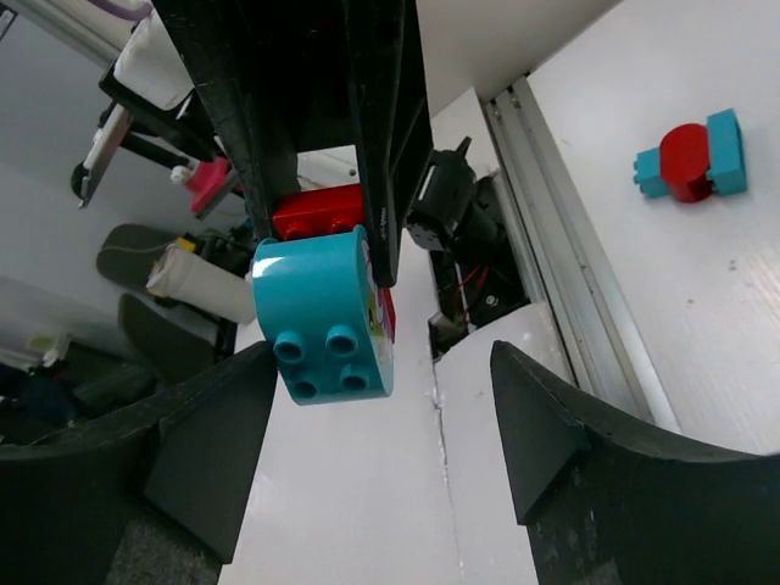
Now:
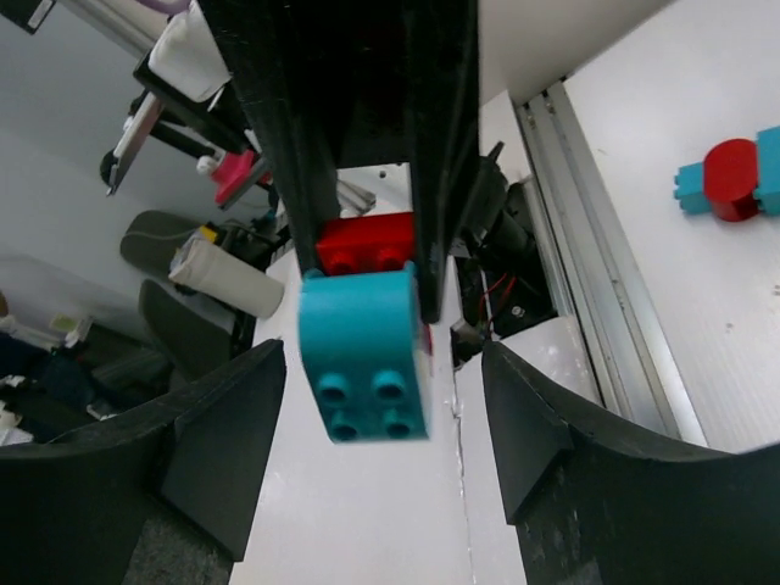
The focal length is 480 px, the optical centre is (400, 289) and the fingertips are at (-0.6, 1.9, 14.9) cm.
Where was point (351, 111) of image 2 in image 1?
[314, 104]
